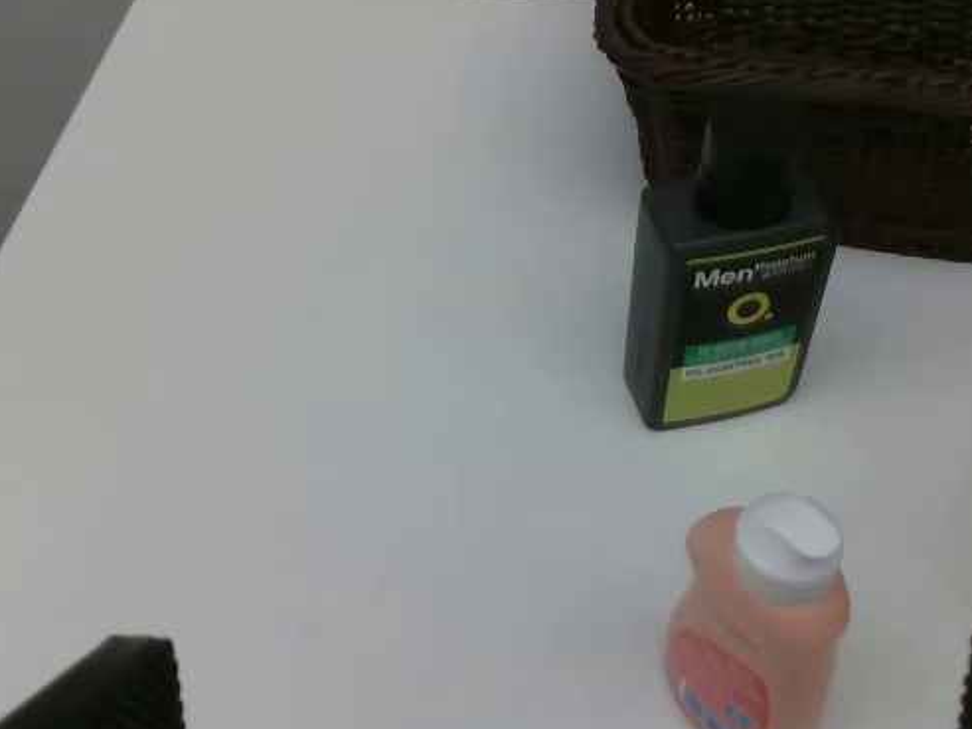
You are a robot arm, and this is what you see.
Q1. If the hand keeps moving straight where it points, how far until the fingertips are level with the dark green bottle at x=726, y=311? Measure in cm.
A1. 34.7

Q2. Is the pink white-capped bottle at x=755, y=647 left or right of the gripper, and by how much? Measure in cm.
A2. 6.7 right

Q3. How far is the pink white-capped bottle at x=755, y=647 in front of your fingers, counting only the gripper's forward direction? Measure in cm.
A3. 21.6

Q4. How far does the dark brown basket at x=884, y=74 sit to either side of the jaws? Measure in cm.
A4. 14.3 right

